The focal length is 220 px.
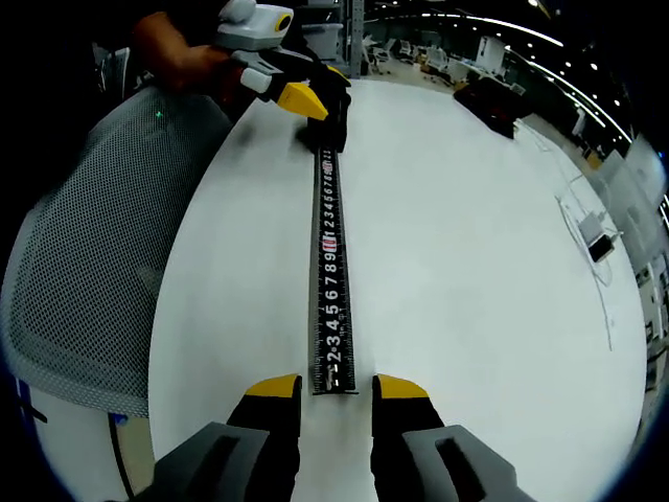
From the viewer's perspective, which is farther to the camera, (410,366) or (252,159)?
(252,159)

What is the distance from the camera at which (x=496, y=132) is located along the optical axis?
290 millimetres

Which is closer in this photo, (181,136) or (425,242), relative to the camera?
(425,242)

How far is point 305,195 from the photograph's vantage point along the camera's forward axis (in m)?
0.193

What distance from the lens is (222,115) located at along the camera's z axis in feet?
0.947

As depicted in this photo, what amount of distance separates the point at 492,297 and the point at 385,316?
3.77 inches

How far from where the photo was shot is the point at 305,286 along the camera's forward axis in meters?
0.154

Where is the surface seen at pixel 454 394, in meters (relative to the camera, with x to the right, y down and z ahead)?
(0.080, 0.089, 0.117)

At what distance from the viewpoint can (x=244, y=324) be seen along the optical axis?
140mm

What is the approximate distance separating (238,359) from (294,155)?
208mm

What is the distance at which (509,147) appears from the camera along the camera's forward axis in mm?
263

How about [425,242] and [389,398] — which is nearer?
[389,398]

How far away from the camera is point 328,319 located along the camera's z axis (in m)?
0.127

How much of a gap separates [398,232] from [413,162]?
0.104 meters

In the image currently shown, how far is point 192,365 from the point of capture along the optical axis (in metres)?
0.124

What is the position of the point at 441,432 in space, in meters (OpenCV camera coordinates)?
(0.033, 0.053, 0.050)

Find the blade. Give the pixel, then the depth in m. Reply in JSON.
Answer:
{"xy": [332, 272], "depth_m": 0.147}

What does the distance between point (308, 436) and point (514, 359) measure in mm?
165
